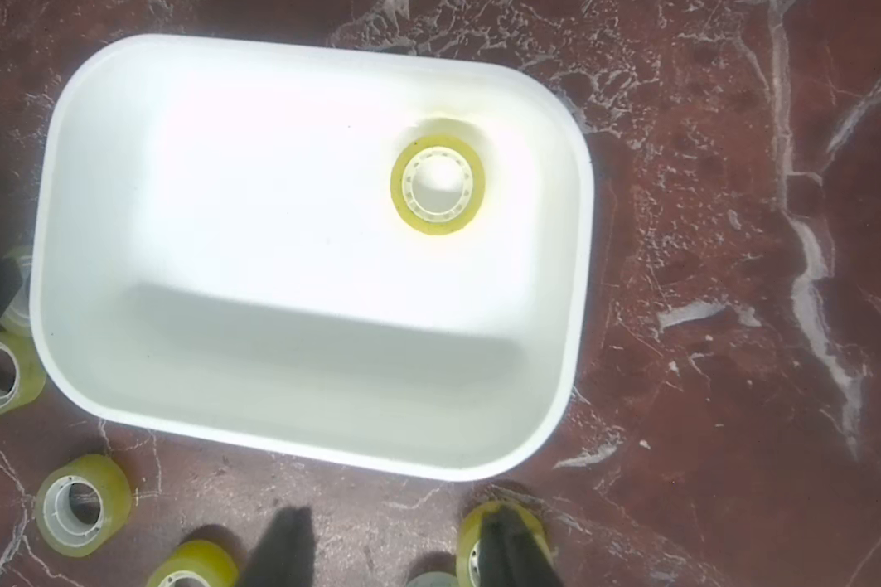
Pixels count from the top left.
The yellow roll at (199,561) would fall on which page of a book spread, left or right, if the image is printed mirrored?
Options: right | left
right
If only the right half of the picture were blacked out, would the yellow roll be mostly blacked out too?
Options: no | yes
no
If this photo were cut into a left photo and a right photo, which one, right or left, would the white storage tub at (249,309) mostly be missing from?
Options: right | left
right
